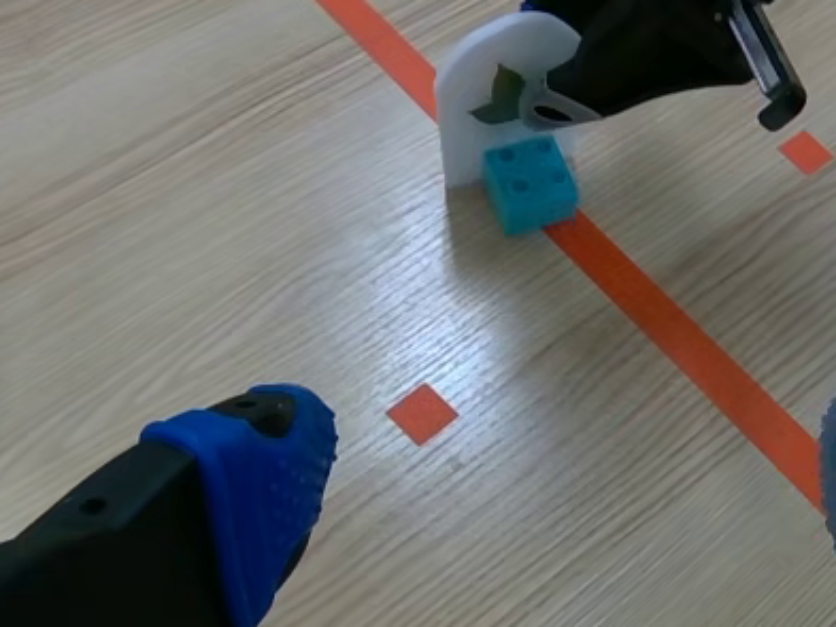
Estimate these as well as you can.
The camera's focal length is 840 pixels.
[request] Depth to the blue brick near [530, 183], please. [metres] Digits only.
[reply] 0.345
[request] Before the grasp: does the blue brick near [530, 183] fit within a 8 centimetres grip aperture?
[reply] yep
